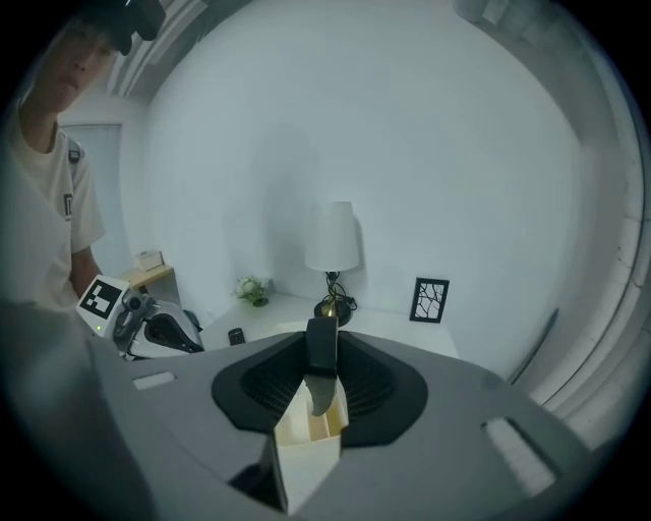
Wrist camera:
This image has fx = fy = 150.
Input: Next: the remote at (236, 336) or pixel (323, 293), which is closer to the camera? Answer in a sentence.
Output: Between pixel (323, 293) and the remote at (236, 336), the nearer to the camera turns out to be the remote at (236, 336).
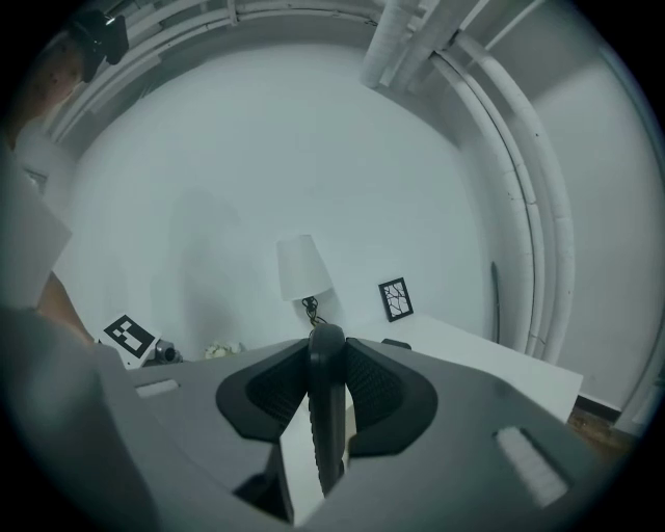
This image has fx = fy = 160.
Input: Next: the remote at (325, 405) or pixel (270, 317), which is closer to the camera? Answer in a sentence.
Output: Between pixel (270, 317) and the remote at (325, 405), the nearer to the camera turns out to be the remote at (325, 405).
